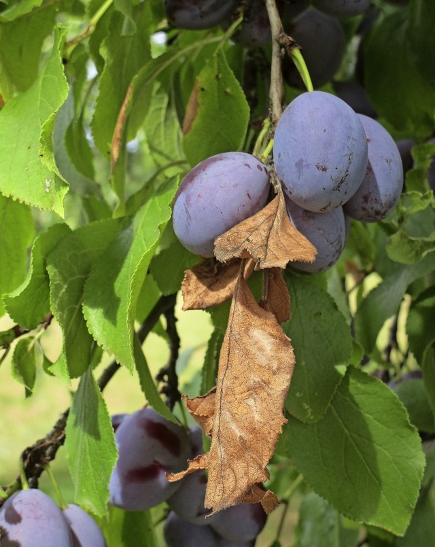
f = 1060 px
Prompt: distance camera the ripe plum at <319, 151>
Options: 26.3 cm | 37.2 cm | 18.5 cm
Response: 37.2 cm

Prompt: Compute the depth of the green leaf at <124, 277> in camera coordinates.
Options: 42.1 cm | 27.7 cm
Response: 42.1 cm

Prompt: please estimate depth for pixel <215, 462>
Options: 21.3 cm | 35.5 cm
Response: 35.5 cm

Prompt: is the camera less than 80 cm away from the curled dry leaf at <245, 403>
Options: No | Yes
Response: Yes

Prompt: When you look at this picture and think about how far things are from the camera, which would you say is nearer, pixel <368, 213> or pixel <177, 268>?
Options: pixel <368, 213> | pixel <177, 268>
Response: pixel <368, 213>

